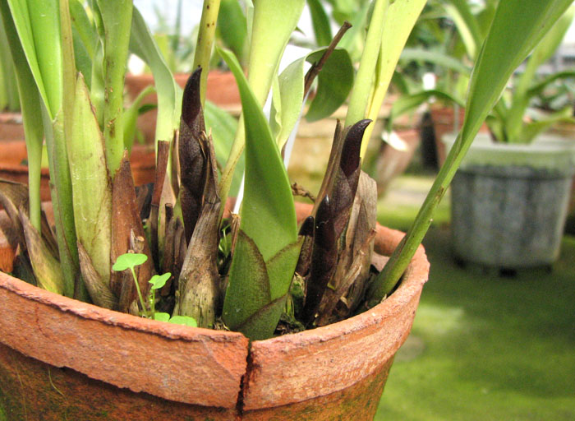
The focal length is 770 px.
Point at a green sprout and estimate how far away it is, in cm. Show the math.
Pixel: (152, 295)
Edge pixels: (122, 254), (191, 326)
Size in pixels = √((191 - 122)² + (326 - 254)²) = 100 px
Physical size ≈ 4.9 cm
Depth = focal length · physical size / size in pixels = 770 · 4.9 / 100 = 37.7 cm
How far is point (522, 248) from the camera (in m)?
0.84
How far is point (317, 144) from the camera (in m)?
0.89
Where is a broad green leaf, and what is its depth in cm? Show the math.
Pixel: (259, 221)
Edge pixels: (227, 51), (259, 335)
Size in pixels = √((259 - 227)² + (335 - 51)²) = 286 px
Physical size ≈ 13.1 cm
Depth = focal length · physical size / size in pixels = 770 · 13.1 / 286 = 35.3 cm
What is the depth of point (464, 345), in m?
0.65
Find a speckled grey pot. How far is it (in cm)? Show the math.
Pixel: (511, 202)
Edge pixels: (478, 261), (549, 136)
Size in pixels = √((549 - 478)² + (261 - 136)²) = 144 px
Physical size ≈ 15.7 cm
Depth = focal length · physical size / size in pixels = 770 · 15.7 / 144 = 84.0 cm
